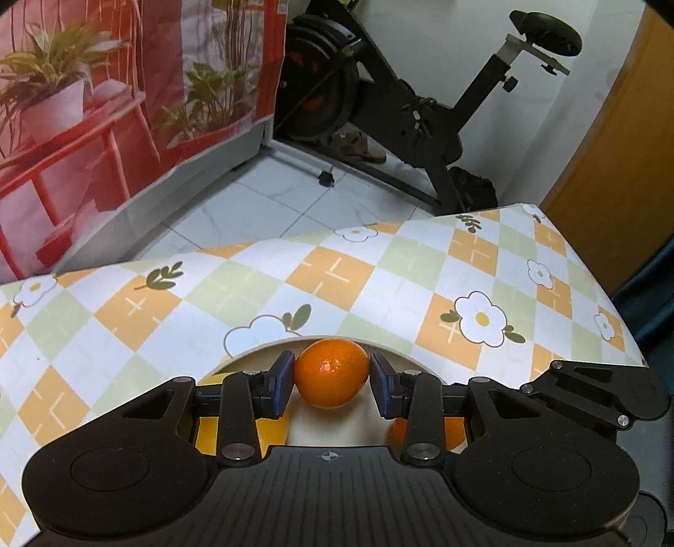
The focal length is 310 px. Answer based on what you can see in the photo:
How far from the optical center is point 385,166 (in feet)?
3.954

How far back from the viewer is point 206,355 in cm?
18.7

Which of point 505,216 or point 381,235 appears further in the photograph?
point 505,216

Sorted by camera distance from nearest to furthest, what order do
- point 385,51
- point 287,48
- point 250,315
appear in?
point 250,315 → point 287,48 → point 385,51

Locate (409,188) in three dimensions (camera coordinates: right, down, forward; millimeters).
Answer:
(289, -355, 1090)

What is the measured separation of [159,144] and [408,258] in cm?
68.3

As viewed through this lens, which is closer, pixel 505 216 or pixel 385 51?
pixel 505 216

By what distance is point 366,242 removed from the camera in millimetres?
272

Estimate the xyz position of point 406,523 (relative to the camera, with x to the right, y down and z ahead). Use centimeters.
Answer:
(1.3, 4.0, 4.0)

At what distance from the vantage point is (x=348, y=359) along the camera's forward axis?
136mm

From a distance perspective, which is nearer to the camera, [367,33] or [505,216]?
[505,216]

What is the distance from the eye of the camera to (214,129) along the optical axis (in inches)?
30.34

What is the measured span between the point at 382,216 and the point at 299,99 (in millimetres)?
514

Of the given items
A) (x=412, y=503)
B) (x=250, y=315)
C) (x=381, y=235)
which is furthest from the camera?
(x=381, y=235)

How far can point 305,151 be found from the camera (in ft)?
3.584

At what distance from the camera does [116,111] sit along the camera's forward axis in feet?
1.510

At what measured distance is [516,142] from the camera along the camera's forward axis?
957mm

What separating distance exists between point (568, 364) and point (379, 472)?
0.148 meters

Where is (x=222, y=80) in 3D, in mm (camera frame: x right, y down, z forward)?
(-289, -548, 676)

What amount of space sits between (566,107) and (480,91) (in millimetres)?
388

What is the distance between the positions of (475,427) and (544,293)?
267 millimetres

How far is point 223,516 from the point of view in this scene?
4.1 cm

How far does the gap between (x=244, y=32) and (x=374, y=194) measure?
709 mm
